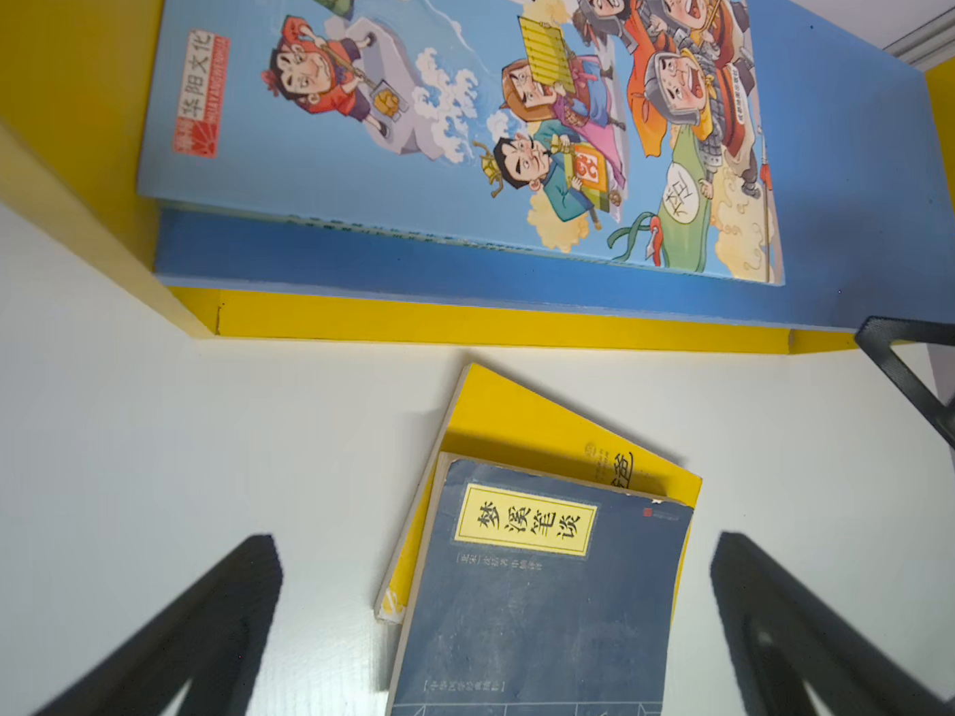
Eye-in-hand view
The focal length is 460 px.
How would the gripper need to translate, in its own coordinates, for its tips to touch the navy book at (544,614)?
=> right: 3.1 centimetres; down: 19.8 centimetres; forward: 10.5 centimetres
